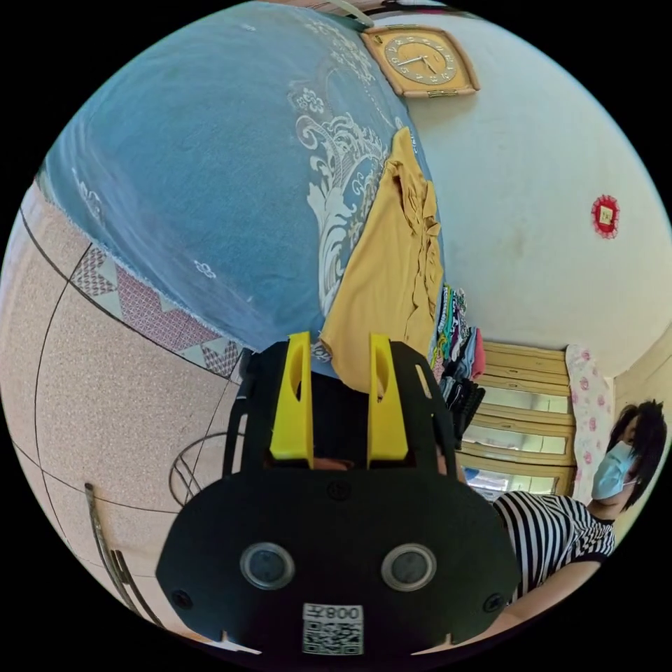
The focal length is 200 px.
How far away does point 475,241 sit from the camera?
35.50 inches

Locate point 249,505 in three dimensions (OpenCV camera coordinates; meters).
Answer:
(-0.025, 0.047, 0.041)

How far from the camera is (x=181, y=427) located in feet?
1.577

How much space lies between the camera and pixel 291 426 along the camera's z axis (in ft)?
0.227

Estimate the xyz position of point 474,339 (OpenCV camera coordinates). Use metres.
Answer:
(1.095, -0.005, 1.337)

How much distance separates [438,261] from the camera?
764mm

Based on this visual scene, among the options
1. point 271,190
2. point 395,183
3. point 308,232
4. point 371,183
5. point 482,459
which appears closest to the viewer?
point 271,190

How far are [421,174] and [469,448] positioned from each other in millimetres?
1996

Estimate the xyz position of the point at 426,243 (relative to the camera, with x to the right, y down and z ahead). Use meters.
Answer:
(0.317, -0.342, 0.605)

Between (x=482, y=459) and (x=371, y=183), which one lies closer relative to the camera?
(x=371, y=183)

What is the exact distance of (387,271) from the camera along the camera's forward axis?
308 millimetres

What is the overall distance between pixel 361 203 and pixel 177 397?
68.5 cm

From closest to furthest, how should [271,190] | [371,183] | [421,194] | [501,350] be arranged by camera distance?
[271,190], [371,183], [421,194], [501,350]

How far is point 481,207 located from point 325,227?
43.32 inches

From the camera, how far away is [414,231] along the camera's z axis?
43.7 centimetres

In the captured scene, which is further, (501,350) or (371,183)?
(501,350)

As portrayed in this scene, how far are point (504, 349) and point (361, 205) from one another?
2.124 meters

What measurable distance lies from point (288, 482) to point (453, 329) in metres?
1.175

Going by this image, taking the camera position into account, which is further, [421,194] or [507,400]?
[507,400]

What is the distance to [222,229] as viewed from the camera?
10.4cm

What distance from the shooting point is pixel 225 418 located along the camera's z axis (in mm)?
626

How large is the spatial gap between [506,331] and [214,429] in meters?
2.263

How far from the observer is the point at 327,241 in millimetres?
171
